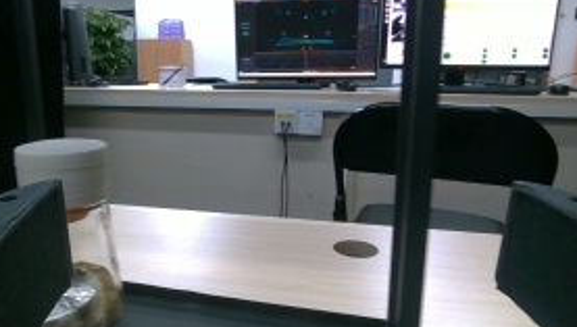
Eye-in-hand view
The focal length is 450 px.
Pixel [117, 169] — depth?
About 1.84 m.
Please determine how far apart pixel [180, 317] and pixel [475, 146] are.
It's about 0.84 m.
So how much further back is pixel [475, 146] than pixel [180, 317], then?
That's about 0.66 m.
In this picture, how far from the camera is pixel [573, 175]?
1.61 m, roughly.
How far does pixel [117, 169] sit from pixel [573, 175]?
Looks like 1.68 m.
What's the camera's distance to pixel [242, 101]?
That's 1.72 m.
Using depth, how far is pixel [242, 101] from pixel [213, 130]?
Looks like 0.17 m.
